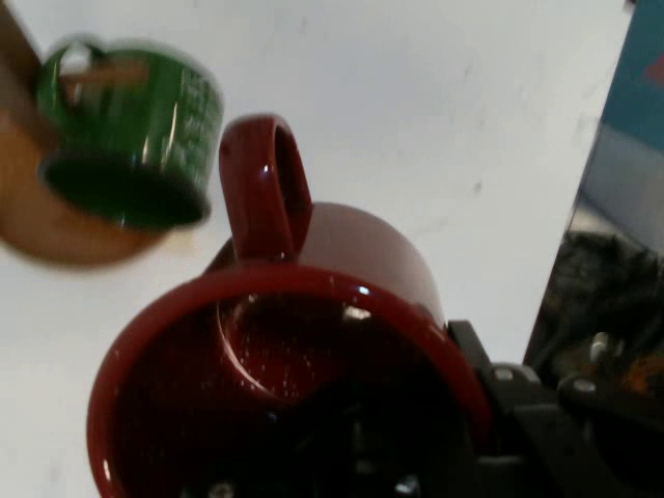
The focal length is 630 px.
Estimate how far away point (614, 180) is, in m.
1.00
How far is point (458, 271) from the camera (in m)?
0.44
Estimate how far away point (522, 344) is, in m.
0.43
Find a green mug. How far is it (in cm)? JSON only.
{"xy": [132, 165], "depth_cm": 30.2}
